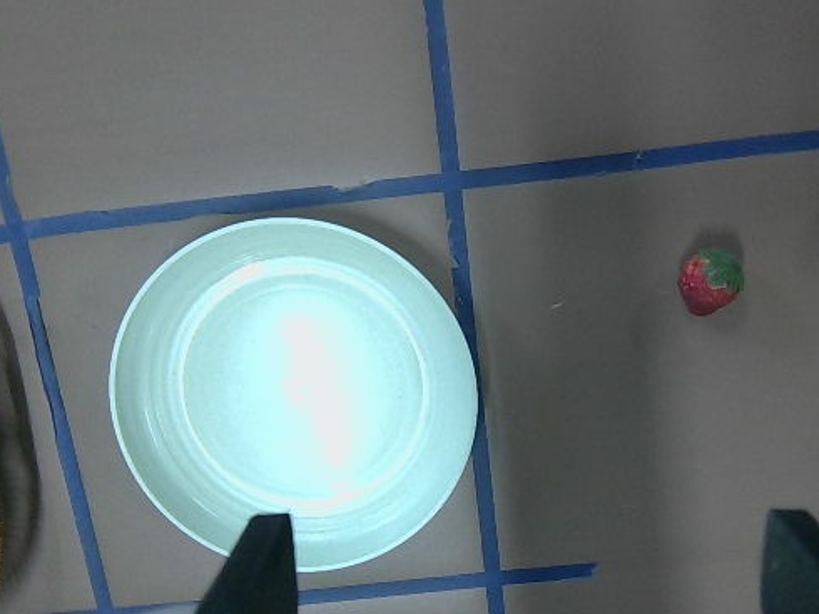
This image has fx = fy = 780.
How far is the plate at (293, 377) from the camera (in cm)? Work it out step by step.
Real size ≈ 19.7 cm
Edges: (112, 353), (472, 430)
Size in pixels = sqrt((472 - 112)^2 + (430 - 353)^2) = 368 px
Depth = focal length * real size / size in pixels = 780 * 19.7 / 368 = 41.8 cm
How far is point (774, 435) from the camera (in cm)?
45.1
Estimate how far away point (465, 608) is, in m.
0.477
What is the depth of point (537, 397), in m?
0.446
